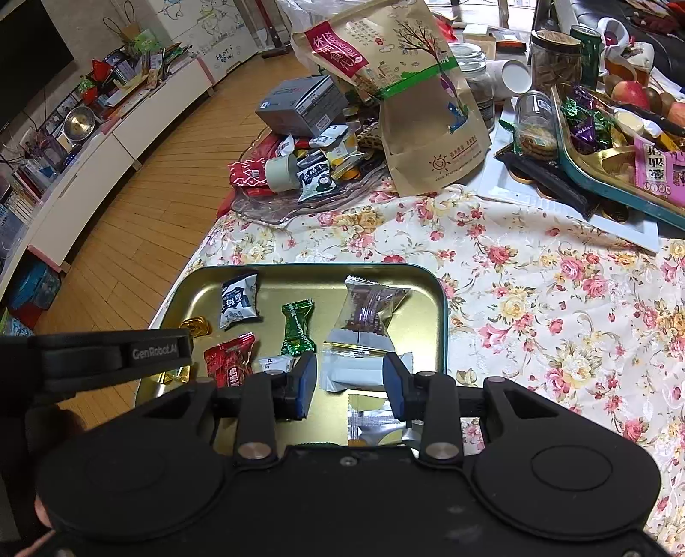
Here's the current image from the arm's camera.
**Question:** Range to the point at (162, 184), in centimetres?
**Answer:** 121.7

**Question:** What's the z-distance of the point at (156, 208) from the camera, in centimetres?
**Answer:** 112.5

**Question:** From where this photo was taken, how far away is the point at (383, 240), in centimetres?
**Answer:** 34.4

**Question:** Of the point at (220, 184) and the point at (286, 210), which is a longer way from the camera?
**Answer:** point at (220, 184)

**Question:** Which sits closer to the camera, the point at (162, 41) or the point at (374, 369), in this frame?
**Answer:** point at (374, 369)

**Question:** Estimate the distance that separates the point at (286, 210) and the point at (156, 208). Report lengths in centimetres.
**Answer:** 107.2

